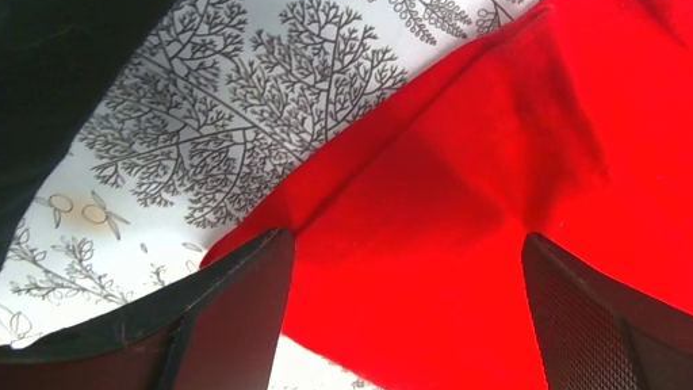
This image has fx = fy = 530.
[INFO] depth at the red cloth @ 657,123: 14.7 cm
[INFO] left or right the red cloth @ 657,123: right
